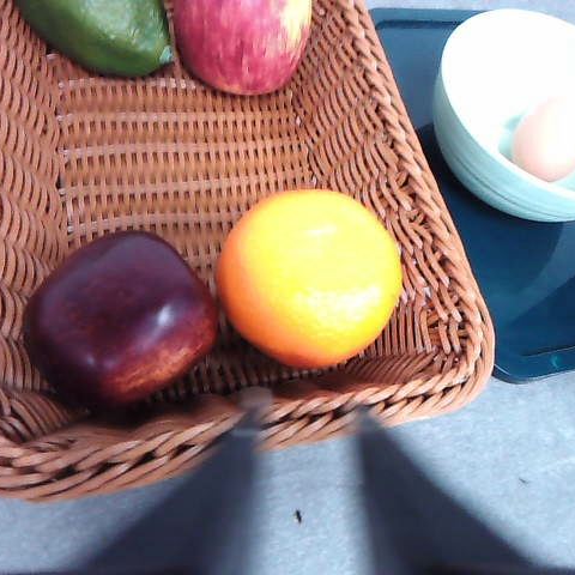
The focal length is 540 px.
For a two-finger grasp, how wide is the orange at (x=310, y=270)? [cm] Number only. -> 7.3
Tell me how far into the scene the egg at (x=552, y=140) sits, measured from the camera. [cm] Number only. -> 34.5
Am I right that the apple at (x=121, y=320) is wider than 9 cm? Answer yes or no. -> no
